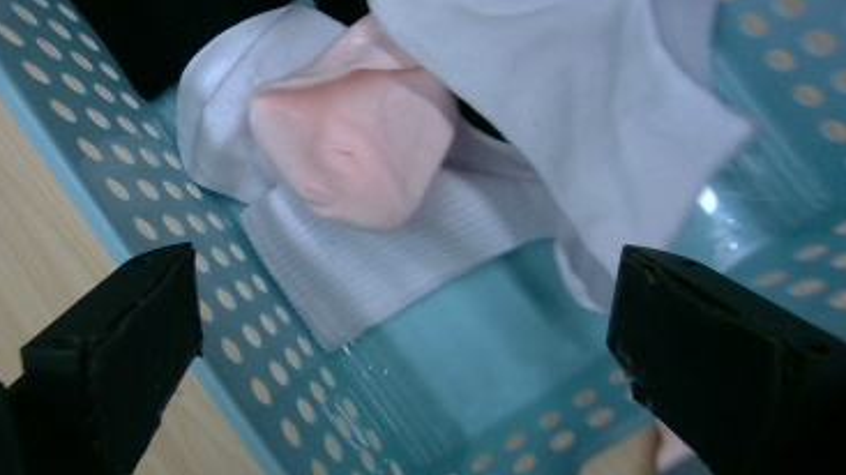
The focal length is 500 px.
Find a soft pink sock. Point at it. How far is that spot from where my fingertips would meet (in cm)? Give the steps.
Where the fingertips would meet: at (398, 266), depth: about 11.2 cm
Soft pink sock: at (349, 148), depth: about 18.3 cm
Forward = object depth - fingertip depth = 18.3 - 11.2 = 7.1 cm
Right of the fingertips: about -1.2 cm
Down from the fingertips: about -3.9 cm
Distance = sqrt(forward^2 + right^2 + down^2) = sqrt(7.1^2 + (-1.2)^2 + (-3.9)^2) = 8.2 cm
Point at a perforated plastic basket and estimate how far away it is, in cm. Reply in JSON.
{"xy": [220, 307], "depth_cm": 16.0}
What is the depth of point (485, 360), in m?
0.206
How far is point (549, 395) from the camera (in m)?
0.199
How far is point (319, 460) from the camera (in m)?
0.153
